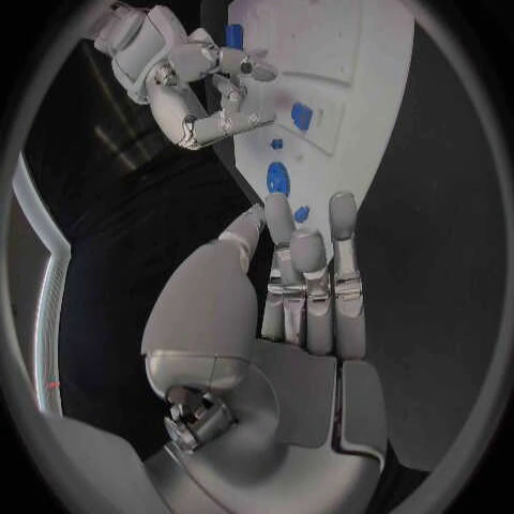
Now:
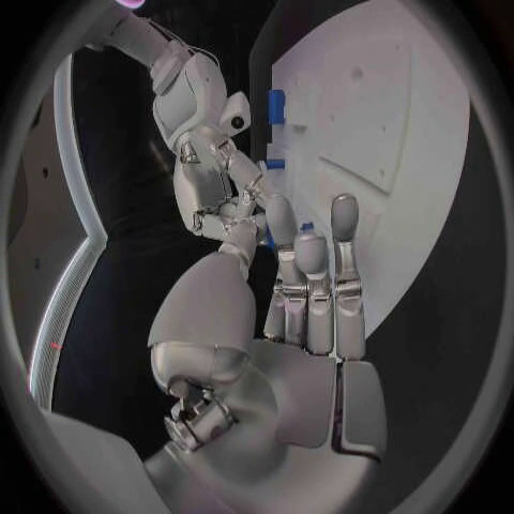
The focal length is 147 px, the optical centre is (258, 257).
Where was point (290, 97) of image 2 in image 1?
[249, 28]
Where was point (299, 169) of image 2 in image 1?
[262, 92]
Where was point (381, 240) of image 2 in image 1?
[348, 124]
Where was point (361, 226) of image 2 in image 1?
[328, 118]
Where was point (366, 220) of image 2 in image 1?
[332, 111]
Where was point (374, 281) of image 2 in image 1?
[348, 163]
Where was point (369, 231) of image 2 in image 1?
[337, 120]
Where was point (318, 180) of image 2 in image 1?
[283, 94]
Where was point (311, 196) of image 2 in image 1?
[277, 112]
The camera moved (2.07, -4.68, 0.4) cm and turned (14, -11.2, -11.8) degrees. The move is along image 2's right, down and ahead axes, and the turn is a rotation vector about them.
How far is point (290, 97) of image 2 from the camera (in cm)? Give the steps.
In image 1: (249, 28)
Lens distortion: too large to triangulate
Estimated depth ≈ 19.1 cm
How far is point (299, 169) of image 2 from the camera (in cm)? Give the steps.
In image 1: (262, 92)
Lens distortion: too large to triangulate
Estimated depth ≈ 22.9 cm
